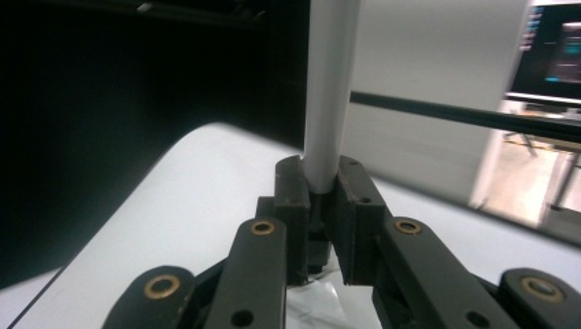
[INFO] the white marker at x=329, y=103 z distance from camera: 0.079 meters
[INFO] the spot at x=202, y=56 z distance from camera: 1.151 meters
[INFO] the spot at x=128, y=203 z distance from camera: 0.199 meters
